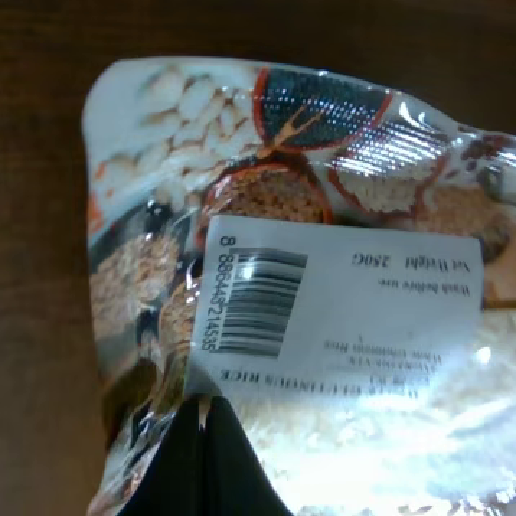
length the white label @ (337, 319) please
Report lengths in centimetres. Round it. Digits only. 5
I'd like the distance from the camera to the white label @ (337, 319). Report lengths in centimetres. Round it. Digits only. 9
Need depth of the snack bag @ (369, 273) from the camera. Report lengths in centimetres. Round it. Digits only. 9
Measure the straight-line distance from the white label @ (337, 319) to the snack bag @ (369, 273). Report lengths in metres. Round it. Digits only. 0.01
